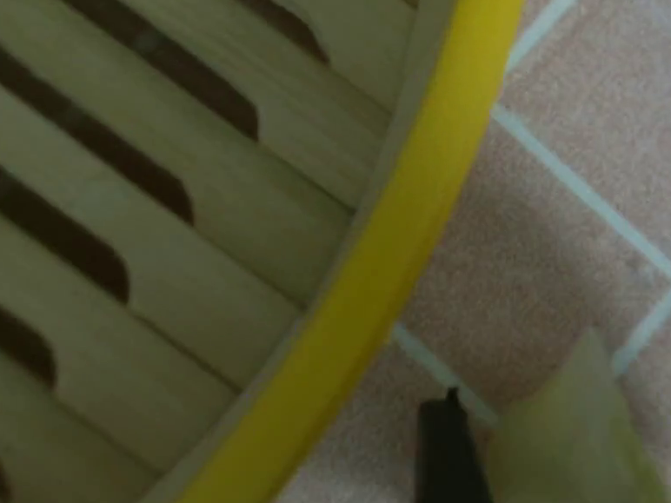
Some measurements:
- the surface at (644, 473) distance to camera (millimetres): 135
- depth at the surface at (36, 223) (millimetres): 110
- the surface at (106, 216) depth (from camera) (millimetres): 106
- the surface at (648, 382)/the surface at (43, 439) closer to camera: surface at (43, 439)
